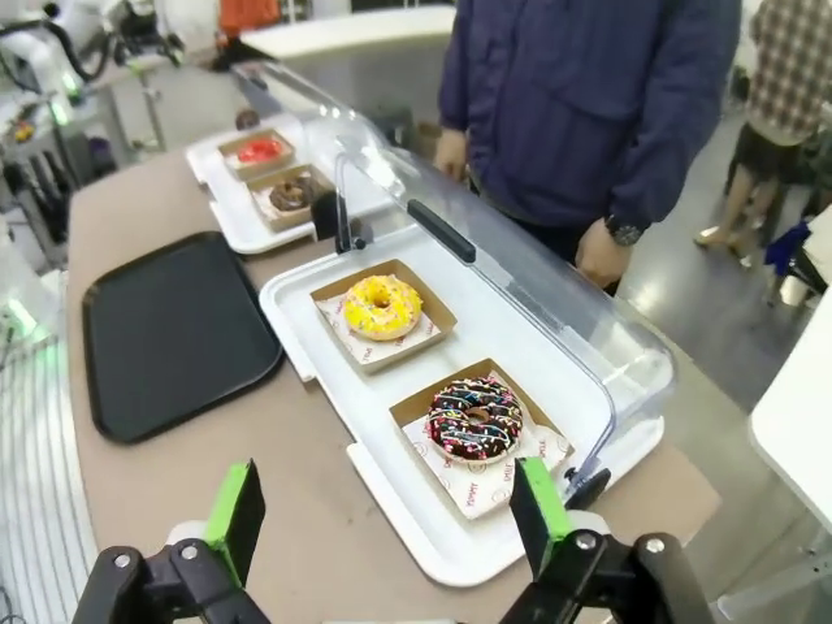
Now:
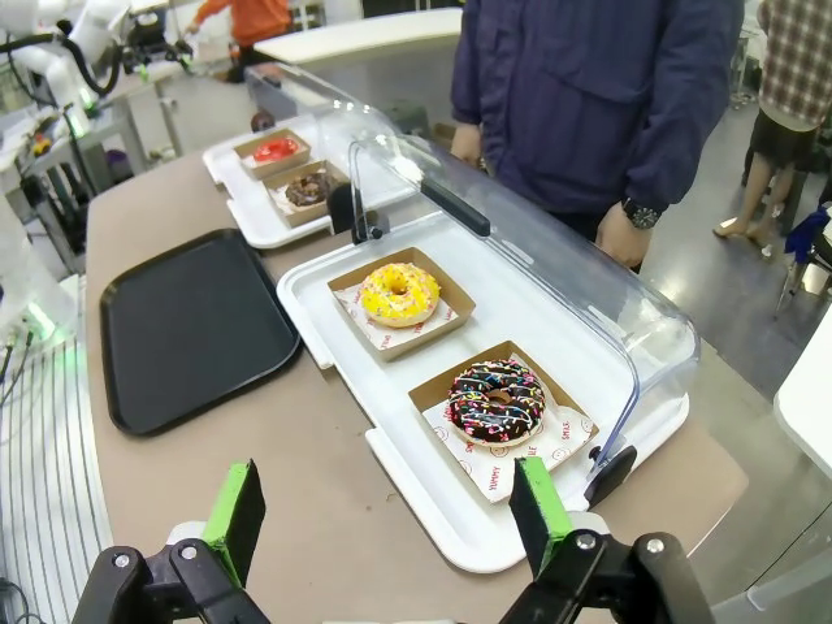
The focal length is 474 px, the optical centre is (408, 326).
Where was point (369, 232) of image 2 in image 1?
[353, 242]
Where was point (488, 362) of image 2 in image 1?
[468, 379]
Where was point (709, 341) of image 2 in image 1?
[685, 350]
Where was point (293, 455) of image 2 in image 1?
[274, 466]
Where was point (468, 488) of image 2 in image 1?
[446, 504]
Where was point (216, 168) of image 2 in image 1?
[200, 167]
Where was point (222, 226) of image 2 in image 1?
[205, 229]
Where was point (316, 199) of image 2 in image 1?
[300, 204]
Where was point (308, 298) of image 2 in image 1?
[291, 307]
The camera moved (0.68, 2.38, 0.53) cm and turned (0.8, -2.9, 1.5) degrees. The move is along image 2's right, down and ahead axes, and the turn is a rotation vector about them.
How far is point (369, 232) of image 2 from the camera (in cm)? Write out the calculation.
In image 1: (353, 242)
Lens distortion: small
Without the rotation = (353, 242) rotated by (-0.8, 2.9, -1.5) degrees = (375, 250)
Shift in y = 250 − 232 = 18 px
Pixels from centre = 250 − 326 = -76 px
Depth = (focal length × move down − pixels from centre × move ahead) / shift = (474 × 2.38 − (-76) × 0.53) / 18 = (1128.12 − (-40.28)) / 18 = 1168.4 / 18 = 64.9 cm
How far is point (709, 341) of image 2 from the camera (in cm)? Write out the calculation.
In image 1: (685, 350)
Lens distortion: too large to triangulate
Estimated depth ≈ 142.9 cm
